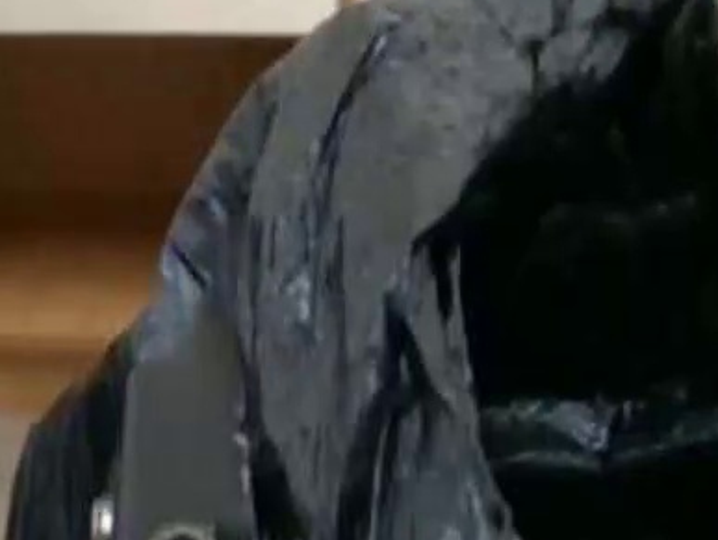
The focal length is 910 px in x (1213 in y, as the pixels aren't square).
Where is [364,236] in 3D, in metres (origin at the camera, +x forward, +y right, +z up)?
(0.124, 0.000, 0.003)

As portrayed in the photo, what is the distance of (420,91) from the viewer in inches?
5.54

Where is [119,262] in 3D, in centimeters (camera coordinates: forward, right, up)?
(93.0, -25.2, 0.6)

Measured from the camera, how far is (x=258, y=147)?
139 millimetres

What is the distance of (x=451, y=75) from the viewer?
145mm

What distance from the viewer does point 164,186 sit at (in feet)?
3.55

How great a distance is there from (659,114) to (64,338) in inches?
27.58

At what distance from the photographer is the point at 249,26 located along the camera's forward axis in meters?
0.74

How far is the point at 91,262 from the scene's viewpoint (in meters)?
0.93

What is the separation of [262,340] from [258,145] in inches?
1.23

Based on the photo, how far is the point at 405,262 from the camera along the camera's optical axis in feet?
0.40

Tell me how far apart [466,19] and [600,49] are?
0.03 metres

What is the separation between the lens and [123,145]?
1.06 m

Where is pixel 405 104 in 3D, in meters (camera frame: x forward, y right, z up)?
(0.138, 0.006, 0.018)

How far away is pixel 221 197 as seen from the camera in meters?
0.14
